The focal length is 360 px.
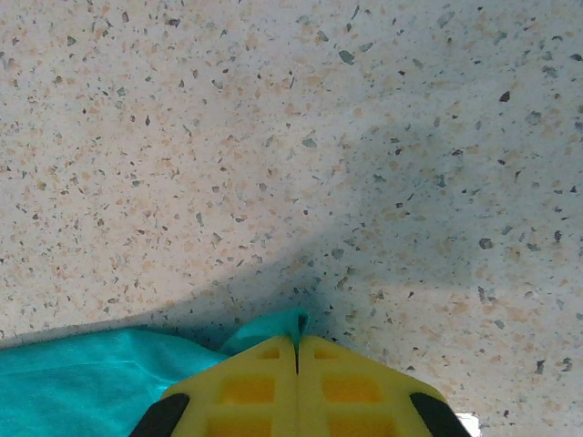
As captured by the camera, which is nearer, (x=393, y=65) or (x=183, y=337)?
(x=393, y=65)

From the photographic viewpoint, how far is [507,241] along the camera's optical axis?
9.9cm

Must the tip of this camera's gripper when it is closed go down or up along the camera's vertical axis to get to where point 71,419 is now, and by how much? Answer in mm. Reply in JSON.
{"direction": "down", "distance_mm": 45}

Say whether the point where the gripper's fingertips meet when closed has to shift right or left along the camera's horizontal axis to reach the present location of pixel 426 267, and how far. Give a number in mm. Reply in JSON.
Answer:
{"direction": "right", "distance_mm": 38}

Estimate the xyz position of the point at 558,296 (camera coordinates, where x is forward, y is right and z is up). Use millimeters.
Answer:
(97, 73, -20)

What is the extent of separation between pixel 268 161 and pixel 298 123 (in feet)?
0.049

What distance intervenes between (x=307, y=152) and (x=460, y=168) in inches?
1.73

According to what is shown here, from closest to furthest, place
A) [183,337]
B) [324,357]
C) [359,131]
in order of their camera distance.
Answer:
[324,357]
[359,131]
[183,337]

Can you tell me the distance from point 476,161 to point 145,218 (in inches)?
4.26

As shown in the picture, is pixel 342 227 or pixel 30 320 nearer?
pixel 342 227

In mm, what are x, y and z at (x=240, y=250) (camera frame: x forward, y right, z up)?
(119, -17, -10)

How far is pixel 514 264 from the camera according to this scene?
99mm

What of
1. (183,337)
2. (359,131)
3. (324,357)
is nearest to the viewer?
(324,357)

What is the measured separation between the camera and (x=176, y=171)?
0.121 metres

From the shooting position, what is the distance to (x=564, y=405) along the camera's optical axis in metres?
0.101

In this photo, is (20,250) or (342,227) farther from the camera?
(20,250)

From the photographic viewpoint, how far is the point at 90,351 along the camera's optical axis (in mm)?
134

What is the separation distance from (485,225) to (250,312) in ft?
0.256

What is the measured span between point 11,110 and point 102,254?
65 millimetres

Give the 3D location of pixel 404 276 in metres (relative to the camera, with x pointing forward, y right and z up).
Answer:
(0.107, 0.033, -0.016)

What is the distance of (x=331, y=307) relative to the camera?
4.49 inches

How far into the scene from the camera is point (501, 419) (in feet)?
0.348

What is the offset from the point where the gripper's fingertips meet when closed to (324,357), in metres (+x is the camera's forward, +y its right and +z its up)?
(-0.013, 0.006, 0.004)

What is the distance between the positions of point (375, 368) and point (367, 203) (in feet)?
0.163

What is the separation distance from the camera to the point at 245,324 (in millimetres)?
120

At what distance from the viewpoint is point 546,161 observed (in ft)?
0.306

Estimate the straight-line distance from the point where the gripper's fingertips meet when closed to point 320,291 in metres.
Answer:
0.026
